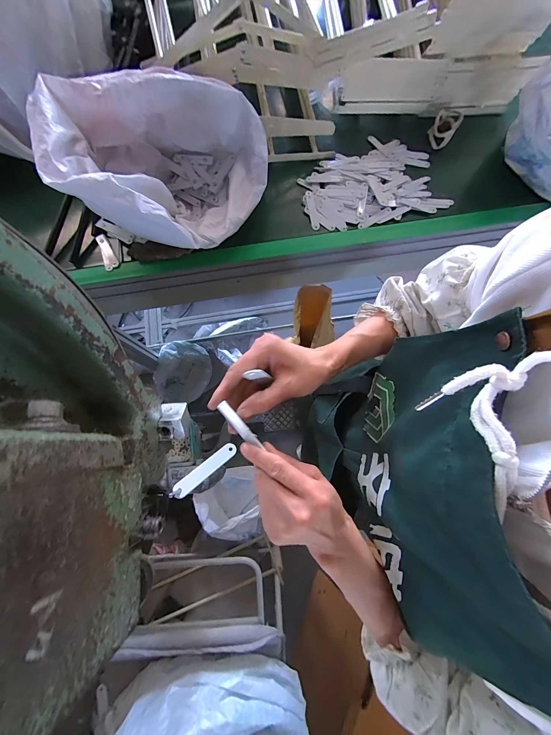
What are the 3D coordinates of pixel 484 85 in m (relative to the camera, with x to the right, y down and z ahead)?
(0.516, -0.696, 0.683)

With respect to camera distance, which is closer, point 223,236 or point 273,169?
point 223,236

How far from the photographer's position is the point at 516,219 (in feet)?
2.15

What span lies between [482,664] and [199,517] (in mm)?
976

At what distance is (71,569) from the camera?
0.10 m

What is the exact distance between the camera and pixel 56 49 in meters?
0.60

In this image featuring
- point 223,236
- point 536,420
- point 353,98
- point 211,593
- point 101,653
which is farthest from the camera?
point 211,593

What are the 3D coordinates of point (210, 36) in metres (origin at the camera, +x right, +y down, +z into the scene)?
(-0.135, -0.690, 0.575)

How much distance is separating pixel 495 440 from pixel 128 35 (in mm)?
1099

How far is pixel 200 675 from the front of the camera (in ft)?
1.38

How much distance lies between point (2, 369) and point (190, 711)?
0.54m

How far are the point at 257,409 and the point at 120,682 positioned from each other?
0.67m

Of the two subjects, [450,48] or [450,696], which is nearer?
[450,696]

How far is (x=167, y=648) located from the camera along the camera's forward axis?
423 millimetres

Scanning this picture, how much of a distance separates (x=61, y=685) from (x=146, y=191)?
24.11 inches

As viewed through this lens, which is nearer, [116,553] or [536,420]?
[116,553]

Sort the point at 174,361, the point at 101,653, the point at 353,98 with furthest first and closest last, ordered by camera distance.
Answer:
the point at 174,361 → the point at 353,98 → the point at 101,653

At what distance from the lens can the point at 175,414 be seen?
20.8 centimetres

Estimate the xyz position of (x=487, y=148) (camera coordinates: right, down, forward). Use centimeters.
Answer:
(55.3, -57.3, 72.2)

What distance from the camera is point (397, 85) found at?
667mm

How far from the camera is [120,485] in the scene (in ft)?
0.46

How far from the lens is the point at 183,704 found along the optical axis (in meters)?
0.38

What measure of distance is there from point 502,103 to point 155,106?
0.87 metres
